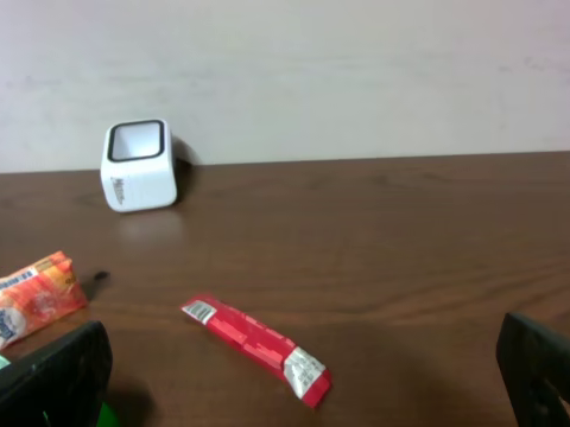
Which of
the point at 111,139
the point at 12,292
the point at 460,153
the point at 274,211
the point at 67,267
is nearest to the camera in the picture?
the point at 12,292

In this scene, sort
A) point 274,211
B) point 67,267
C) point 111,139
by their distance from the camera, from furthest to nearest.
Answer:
1. point 111,139
2. point 274,211
3. point 67,267

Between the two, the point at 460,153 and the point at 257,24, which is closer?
the point at 257,24

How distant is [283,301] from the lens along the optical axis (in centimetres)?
34.0

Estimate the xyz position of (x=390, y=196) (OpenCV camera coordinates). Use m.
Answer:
(0.134, -0.022, 0.487)

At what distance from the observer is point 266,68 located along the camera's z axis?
53.3 cm

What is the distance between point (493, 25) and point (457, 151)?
0.175 meters

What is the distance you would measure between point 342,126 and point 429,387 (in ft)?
1.304

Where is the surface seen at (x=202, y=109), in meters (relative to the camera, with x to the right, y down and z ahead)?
(-0.121, -0.153, 0.570)

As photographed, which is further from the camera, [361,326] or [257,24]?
[257,24]

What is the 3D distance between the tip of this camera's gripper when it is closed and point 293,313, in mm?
238

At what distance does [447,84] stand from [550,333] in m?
0.522

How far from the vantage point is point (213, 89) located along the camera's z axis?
55.3 centimetres

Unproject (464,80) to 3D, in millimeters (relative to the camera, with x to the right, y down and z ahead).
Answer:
(249, -185, 522)

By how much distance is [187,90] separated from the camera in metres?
0.557

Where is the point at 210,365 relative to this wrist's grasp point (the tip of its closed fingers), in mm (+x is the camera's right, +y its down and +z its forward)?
(-58, 79, 193)

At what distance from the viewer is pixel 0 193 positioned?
58.2 centimetres

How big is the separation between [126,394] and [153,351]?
0.037 meters

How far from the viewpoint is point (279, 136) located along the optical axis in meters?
0.584

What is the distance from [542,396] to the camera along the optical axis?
8.1 cm

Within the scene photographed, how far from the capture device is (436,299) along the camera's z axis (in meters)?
0.327

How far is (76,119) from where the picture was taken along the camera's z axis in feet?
1.942

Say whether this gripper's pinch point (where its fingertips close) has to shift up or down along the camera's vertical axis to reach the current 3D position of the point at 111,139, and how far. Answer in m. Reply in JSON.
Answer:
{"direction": "up", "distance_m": 0.132}

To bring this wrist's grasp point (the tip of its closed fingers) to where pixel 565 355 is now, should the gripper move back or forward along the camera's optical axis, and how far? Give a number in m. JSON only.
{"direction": "back", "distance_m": 0.024}

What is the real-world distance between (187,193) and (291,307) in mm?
270

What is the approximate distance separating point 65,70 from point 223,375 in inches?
19.70

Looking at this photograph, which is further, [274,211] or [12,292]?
[274,211]
